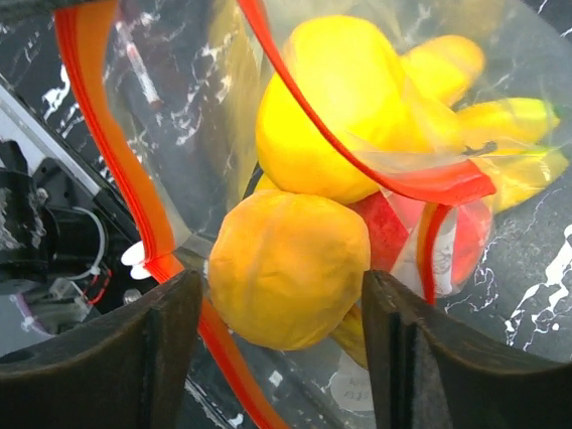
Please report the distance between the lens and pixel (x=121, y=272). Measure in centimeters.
approx. 40.0 centimeters
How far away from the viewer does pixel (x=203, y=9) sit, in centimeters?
approx. 40.4 centimeters
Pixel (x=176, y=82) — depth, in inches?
approx. 15.9 inches
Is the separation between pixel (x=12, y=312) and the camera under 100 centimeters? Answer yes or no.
yes
